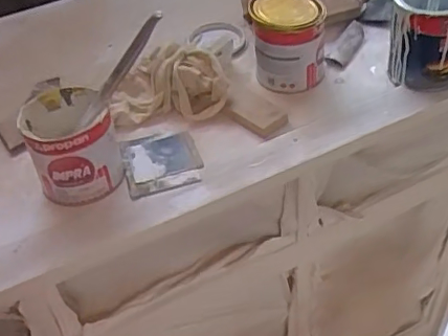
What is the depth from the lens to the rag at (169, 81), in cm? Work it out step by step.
Edge pixels: (112, 97), (230, 84)
Actual span parallel to the image plane ≈ 17.1 cm
Span in the image = √((230 - 112)² + (97 - 84)²) = 119 px
Focal length ≈ 580 px
Distance = focal length · actual span / span in the image = 580 · 17.1 / 119 = 83.3 cm
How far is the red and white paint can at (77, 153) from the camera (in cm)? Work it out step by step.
Edge pixels: (60, 88), (101, 198)
Actual span parallel to the image plane ≈ 14.7 cm
Span in the image = √((101 - 60)² + (198 - 88)²) = 117 px
Distance = focal length · actual span / span in the image = 580 · 14.7 / 117 = 72.9 cm
